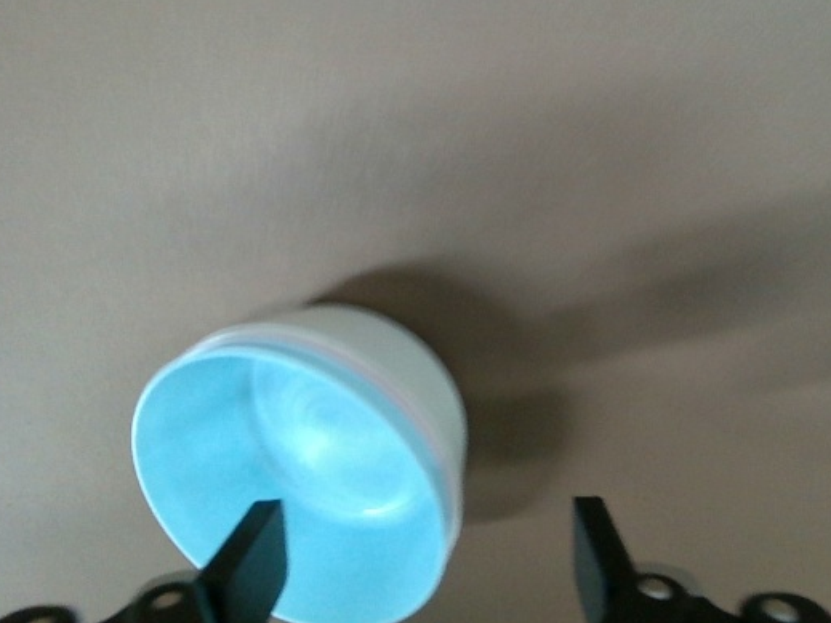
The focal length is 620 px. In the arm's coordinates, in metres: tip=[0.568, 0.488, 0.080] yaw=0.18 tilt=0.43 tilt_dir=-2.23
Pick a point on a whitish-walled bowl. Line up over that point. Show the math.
Whitish-walled bowl: at (428, 388)
Going straight down, the gripper lands at: (454, 472)
Offset right in the image ≈ -0.017 m
Offset up in the image ≈ 0.010 m
Image right, in the arm's axes = (cos(yaw), sin(yaw)) = (cos(0.18), sin(0.18)) = (0.984, 0.179)
Image up, in the arm's axes = (-sin(yaw), cos(yaw)) = (-0.179, 0.984)
Move = offset right × image right + offset up × image up = -0.017 × (0.984, 0.179) + 0.010 × (-0.179, 0.984) = (-0.019, 0.007) m
New position = tip + move = (0.568, 0.488) + (-0.019, 0.007) = (0.549, 0.495) m
Distance to move = √((-0.019)² + 0.007²) = 0.02025 m
Lined up to begin with (within 0.02 m)? 0.02025 ≥ 0.02, so no
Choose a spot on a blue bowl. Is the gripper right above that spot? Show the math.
Blue bowl: at (298, 492)
Going straight down, the gripper lands at: (454, 472)
Offset right in the image ≈ -0.074 m
Offset up in the image ≈ -0.047 m
Image right, in the arm's axes = (cos(yaw), sin(yaw)) = (cos(0.18), sin(0.18)) = (0.984, 0.179)
Image up, in the arm's axes = (-sin(yaw), cos(yaw)) = (-0.179, 0.984)
Move = offset right × image right + offset up × image up = -0.074 × (0.984, 0.179) + (-0.047) × (-0.179, 0.984) = (-0.064, -0.059) m
New position = tip + move = (0.568, 0.488) + (-0.064, -0.059) = (0.504, 0.429) m
Distance to move = √((-0.064)² + (-0.059)²) = 0.087 m
Lined up (within 0.02 m)? 0.087 ≥ 0.02, so no
